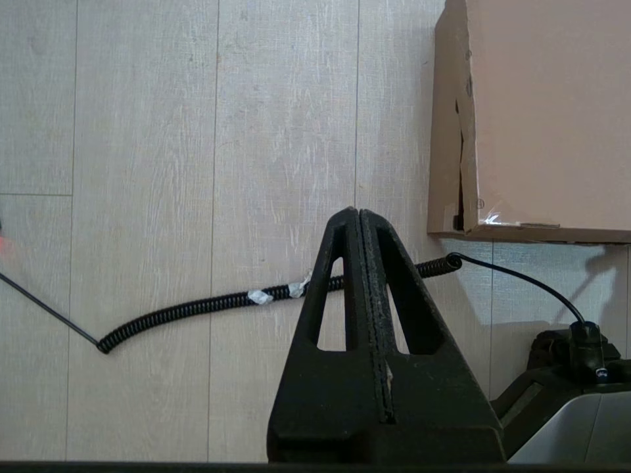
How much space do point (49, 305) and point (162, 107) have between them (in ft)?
1.145

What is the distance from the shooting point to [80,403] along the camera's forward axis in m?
0.656

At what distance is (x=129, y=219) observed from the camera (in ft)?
2.144

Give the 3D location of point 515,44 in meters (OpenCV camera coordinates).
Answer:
(0.235, -0.227, 0.506)

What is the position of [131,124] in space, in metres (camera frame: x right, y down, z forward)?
(-0.281, -0.169, 0.652)

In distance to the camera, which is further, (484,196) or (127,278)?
(127,278)

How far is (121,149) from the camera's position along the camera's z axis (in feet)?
2.137

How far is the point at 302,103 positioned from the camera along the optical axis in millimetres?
659

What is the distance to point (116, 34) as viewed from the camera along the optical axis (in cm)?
64.9

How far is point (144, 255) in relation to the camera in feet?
2.148

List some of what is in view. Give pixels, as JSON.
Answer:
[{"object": "coiled black cable", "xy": [215, 305]}]

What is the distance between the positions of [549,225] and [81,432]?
71.9 cm

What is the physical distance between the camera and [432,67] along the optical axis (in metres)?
0.660

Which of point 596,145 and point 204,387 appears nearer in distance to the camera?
point 596,145

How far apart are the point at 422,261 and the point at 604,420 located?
1.043 ft

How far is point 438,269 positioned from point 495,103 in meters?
0.217

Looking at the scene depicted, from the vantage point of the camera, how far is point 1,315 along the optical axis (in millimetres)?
654
